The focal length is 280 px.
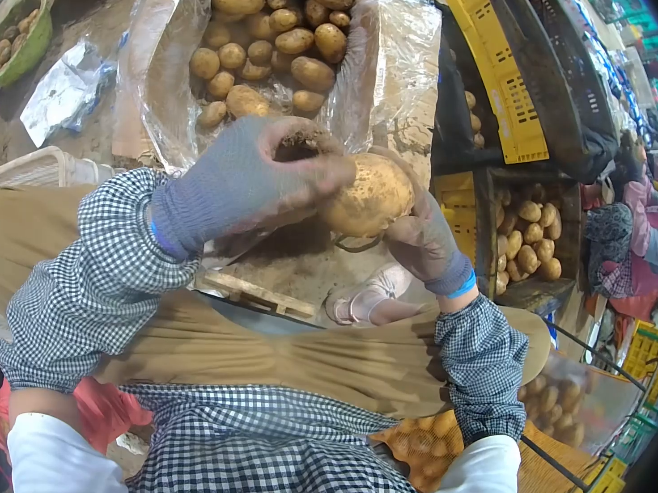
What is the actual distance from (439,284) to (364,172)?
16.2cm

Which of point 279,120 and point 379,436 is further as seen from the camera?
point 379,436

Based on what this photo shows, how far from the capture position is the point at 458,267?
27.6cm

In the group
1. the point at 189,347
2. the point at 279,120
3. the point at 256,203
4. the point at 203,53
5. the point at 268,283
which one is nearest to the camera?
the point at 256,203

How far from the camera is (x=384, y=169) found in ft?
0.680

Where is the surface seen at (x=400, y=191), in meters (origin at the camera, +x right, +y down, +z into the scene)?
(0.059, -0.044, 0.217)

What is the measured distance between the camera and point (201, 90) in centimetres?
52.7

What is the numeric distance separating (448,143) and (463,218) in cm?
21.6

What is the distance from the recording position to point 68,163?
0.877 feet

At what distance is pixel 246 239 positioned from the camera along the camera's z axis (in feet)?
2.055

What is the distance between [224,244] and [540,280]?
1.101 meters

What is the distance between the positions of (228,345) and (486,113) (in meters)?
0.806

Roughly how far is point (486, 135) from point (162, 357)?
0.854 meters

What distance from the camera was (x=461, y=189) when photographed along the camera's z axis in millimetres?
630

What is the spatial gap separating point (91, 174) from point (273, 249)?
43.7cm

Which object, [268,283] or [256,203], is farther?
[268,283]

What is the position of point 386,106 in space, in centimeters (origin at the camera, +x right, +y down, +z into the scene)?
(9.8, -22.1, 39.6)

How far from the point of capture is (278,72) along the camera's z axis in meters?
0.561

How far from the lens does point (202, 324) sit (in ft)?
1.067

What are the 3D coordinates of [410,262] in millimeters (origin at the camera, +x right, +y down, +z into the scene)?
(91, 18, 300)

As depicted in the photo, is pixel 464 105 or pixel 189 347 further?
pixel 464 105

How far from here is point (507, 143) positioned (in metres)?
0.491

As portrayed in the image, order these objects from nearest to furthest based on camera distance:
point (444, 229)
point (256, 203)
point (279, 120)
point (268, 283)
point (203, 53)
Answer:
point (256, 203) → point (279, 120) → point (444, 229) → point (203, 53) → point (268, 283)
